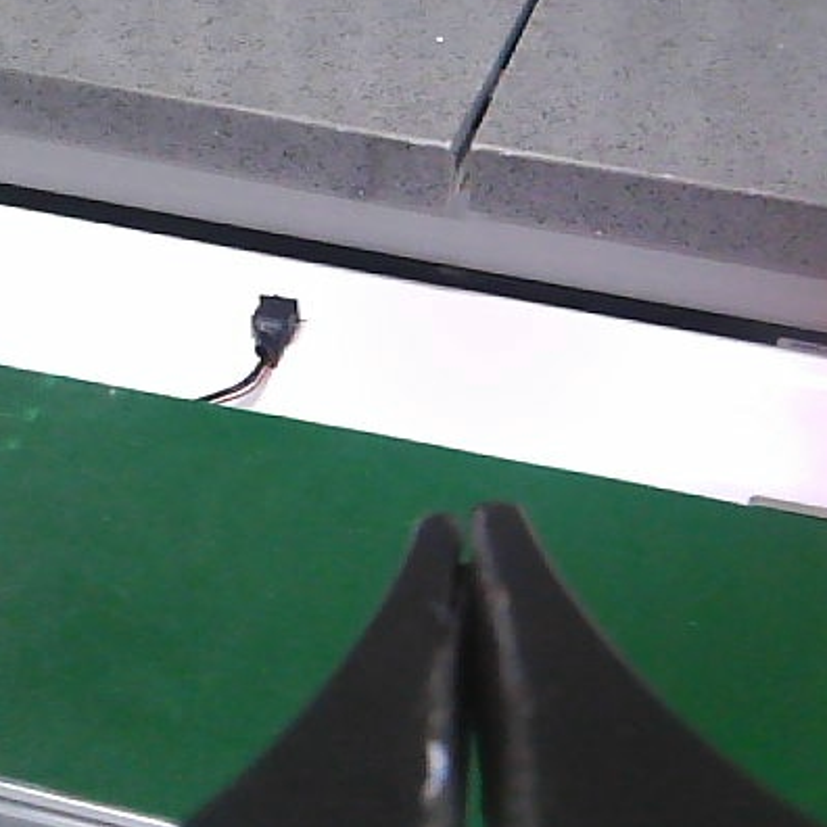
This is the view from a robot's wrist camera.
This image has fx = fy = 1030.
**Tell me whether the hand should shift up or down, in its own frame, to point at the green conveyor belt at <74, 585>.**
Move the gripper down.

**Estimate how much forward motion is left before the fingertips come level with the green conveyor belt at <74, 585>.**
17.9cm ahead.

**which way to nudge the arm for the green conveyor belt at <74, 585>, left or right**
Left.

